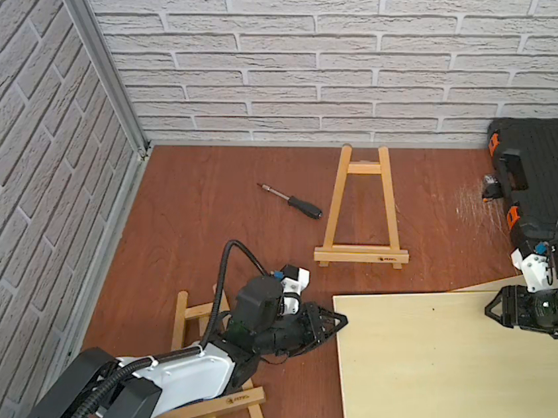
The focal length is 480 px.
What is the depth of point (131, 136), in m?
1.216
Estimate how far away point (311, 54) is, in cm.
107.7
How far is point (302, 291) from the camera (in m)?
0.834
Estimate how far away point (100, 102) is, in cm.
108.4
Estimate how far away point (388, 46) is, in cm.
105.9
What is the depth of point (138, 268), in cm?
100.7
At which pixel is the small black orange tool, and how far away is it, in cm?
(492, 190), 113.1 cm
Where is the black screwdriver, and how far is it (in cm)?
(309, 209), 109.0 cm
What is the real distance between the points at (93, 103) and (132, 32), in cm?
17.7
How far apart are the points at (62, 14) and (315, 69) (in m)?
0.510
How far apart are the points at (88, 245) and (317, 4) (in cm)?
71.0
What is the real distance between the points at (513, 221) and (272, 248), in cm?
52.0
